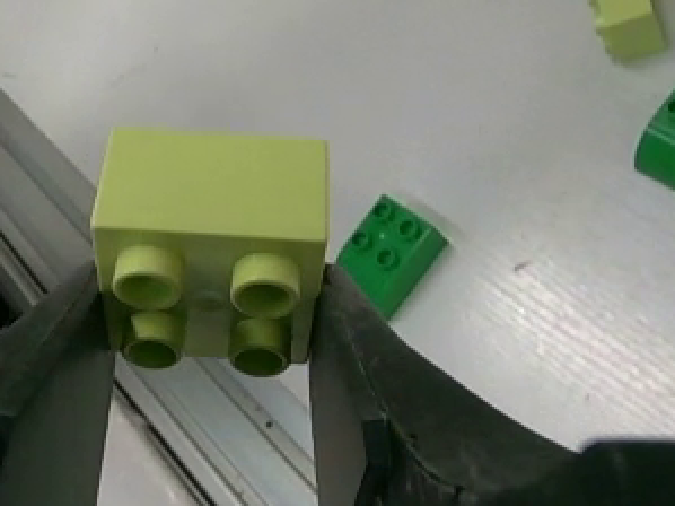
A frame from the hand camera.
**Question:** Pushing it away from the image centre, which direction does the yellow-green brick at (208,222) go: right or left?
**Answer:** left

**Question:** Turning the camera which way, left or right, would succeed in moving the yellow-green brick at (208,222) toward the centre of the frame?
**Answer:** left

